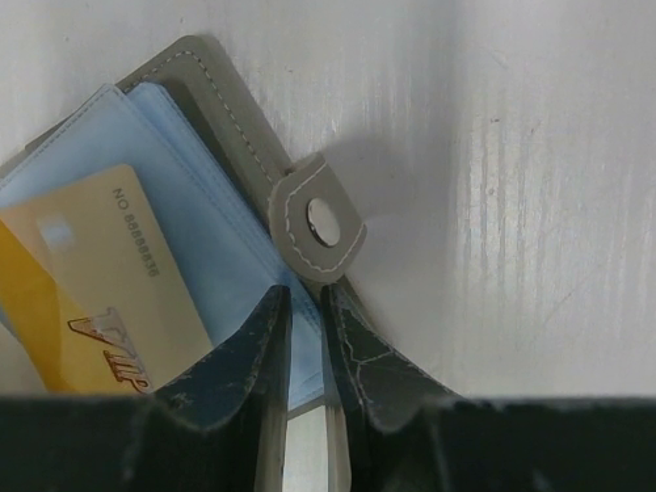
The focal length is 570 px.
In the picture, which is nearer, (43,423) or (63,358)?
(43,423)

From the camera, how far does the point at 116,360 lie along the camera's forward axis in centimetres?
16.0

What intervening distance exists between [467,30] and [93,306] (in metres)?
0.122

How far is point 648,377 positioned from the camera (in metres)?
0.155

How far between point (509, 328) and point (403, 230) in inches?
1.57

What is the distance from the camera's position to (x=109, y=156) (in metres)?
0.147

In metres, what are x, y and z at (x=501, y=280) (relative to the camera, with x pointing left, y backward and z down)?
(-0.046, -0.153, 0.009)

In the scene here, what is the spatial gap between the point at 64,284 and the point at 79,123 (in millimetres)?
44

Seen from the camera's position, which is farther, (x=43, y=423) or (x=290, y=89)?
(x=290, y=89)

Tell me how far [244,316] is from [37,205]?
0.064 metres

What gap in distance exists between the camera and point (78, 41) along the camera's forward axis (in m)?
0.148

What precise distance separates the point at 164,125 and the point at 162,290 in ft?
0.147

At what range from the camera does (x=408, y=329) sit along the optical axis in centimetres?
16.0

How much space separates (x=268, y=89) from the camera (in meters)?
0.146

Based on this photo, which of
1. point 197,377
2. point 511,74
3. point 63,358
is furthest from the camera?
point 63,358

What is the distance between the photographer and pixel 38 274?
155 mm

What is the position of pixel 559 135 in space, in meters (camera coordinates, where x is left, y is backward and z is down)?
(-0.057, -0.140, -0.027)

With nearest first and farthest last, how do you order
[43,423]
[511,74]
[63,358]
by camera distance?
[43,423] < [511,74] < [63,358]

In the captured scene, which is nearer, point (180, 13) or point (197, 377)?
point (197, 377)

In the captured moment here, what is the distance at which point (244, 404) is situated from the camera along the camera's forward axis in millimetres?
73

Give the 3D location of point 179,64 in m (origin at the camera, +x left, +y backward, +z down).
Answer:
(0.039, -0.144, -0.047)

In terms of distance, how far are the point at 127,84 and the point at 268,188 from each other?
1.85 inches

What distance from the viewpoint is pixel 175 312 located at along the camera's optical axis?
0.514 ft
